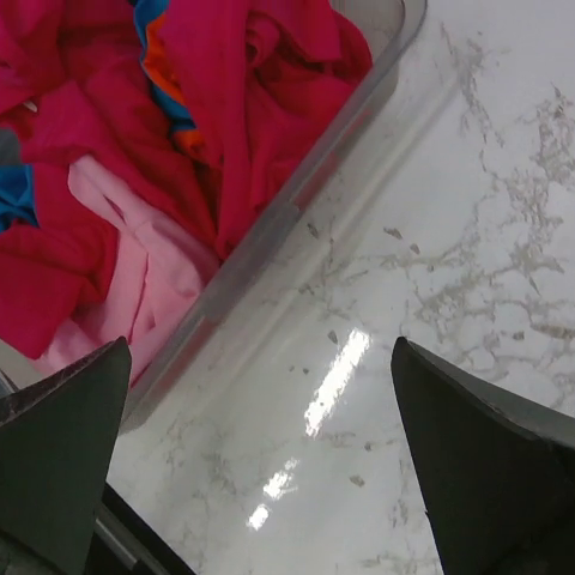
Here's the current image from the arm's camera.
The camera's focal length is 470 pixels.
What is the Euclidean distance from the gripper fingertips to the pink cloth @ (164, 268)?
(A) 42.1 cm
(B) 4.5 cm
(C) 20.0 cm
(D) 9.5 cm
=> C
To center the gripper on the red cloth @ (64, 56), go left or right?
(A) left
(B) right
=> A
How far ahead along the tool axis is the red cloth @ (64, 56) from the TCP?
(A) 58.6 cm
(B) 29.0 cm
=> B
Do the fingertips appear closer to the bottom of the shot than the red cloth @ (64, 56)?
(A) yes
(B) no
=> A
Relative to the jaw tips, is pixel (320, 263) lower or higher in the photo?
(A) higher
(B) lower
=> A
